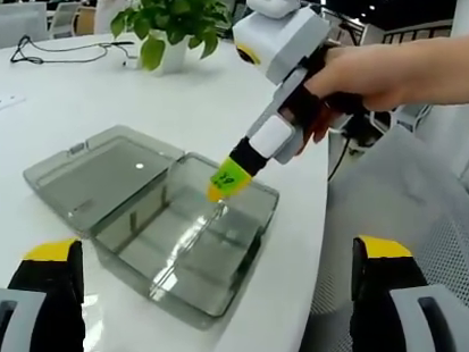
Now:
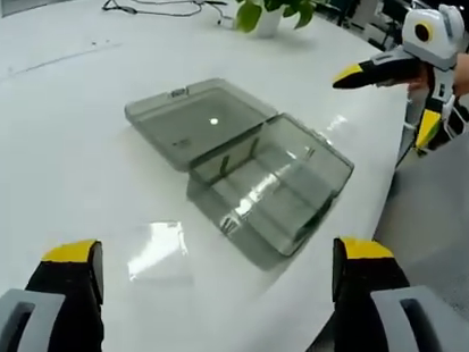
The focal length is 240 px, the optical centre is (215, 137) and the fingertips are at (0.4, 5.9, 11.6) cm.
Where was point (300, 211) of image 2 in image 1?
[230, 255]
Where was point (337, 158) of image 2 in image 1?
[258, 189]
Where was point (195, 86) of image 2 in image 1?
[95, 138]
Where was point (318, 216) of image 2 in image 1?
[247, 259]
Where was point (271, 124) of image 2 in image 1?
[180, 166]
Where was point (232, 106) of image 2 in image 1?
[135, 154]
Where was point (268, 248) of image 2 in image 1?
[197, 310]
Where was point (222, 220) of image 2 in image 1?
[143, 285]
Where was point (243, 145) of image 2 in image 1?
[151, 197]
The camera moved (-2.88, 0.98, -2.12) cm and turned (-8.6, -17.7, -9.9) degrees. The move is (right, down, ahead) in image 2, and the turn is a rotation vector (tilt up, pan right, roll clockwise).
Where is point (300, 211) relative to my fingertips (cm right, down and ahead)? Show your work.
In image 1: (230, 255)
Lens distortion: too large to triangulate
Depth by eye ≈ 24.2 cm
Right of the camera ≈ 9.3 cm
Down from the camera ≈ 8.2 cm
From the fingertips = (right, down, depth) - fingertips = (9.3, 8.2, 24.2) - (0.4, 5.9, 11.6) = (8.9, 2.3, 12.6) cm
If I closed now, would that point be between the fingertips? no
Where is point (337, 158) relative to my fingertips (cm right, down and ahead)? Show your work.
In image 1: (258, 189)
Lens distortion: too large to triangulate
Depth by eye ≈ 25.7 cm
Right of the camera ≈ 14.5 cm
Down from the camera ≈ 2.5 cm
From the fingertips = (right, down, depth) - fingertips = (14.5, 2.5, 25.7) - (0.4, 5.9, 11.6) = (14.1, -3.4, 14.1) cm
If I closed now, would that point be between the fingertips? no
